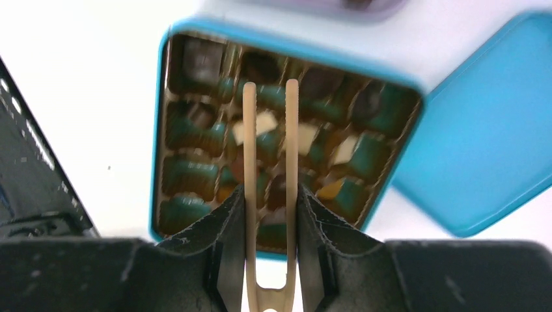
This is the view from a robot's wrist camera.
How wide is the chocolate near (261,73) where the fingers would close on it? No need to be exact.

1 in.

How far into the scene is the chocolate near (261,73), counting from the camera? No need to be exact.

8 in.

